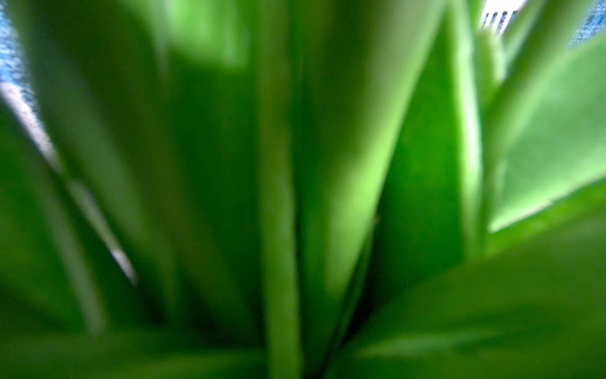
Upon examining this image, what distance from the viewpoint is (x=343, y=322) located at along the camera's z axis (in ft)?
0.199

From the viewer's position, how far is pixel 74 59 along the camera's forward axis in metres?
0.034

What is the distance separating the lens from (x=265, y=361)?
0.172 feet

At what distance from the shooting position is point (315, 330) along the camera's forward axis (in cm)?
6.5

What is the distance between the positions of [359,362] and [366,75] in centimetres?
5.6

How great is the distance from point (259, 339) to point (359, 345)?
2.5cm

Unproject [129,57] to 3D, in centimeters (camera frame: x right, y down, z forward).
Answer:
(-2.7, -2.0, 3.6)

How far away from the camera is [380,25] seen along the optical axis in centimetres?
3.2

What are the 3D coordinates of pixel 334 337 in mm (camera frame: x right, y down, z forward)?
(12, 41, 60)

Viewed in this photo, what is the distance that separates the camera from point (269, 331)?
54mm

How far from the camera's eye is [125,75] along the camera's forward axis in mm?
36

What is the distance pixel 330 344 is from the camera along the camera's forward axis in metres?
0.061

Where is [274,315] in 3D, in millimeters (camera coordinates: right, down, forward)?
(-4, 26, 45)

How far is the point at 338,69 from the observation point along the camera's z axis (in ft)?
0.116

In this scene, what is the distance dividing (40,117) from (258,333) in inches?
2.50
